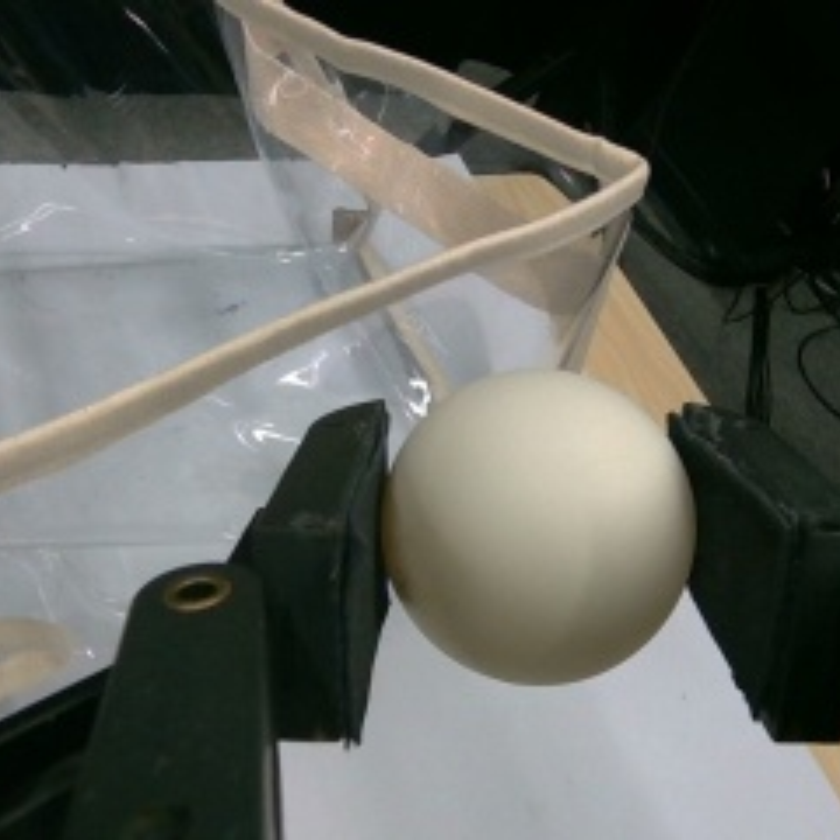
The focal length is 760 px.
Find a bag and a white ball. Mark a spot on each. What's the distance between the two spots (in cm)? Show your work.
Bag: at (71, 288), depth ≈ 36.4 cm
White ball: at (537, 537), depth ≈ 8.2 cm
Difference across the image ≈ 21.3 cm
Depth difference = 36.4 - 8.2 = 28.2 cm
Total distance = √(difference across the image² + depth difference²) = √(21.3² + 28.2²) = 35.3 cm
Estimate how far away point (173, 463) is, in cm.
33.2
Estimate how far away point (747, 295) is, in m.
1.58
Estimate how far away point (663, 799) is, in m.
0.32
